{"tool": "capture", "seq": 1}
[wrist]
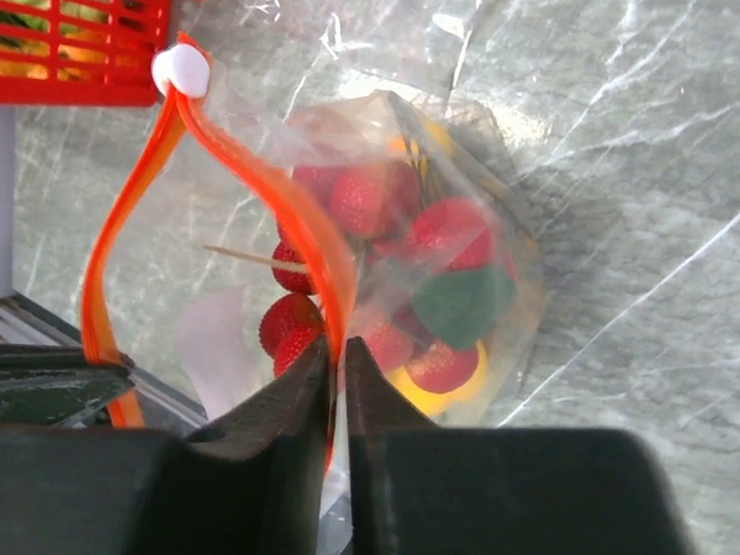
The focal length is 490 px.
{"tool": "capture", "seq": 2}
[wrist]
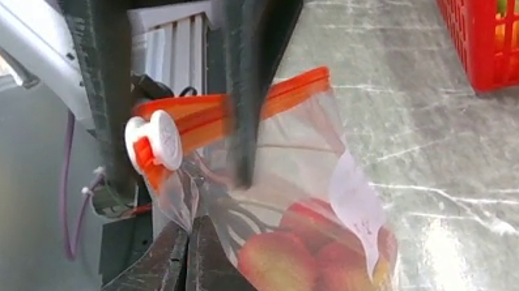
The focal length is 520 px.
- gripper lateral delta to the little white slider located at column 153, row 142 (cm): 0.9 left
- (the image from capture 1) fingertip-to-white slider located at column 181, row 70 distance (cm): 10.2
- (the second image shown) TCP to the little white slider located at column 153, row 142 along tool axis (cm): 0.8
